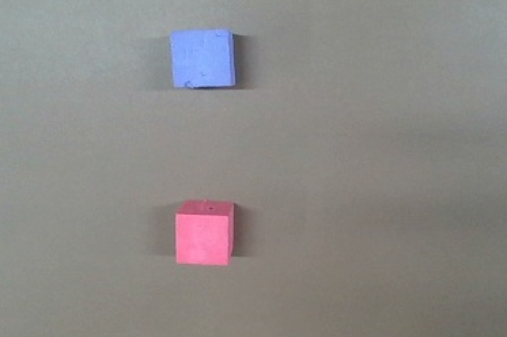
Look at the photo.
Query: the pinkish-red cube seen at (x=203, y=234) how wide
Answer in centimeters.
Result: 6.6 cm
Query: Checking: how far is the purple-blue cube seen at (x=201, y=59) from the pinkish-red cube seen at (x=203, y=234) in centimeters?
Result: 19.3 cm
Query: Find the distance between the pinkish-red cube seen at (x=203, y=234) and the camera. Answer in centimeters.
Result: 59.5 cm
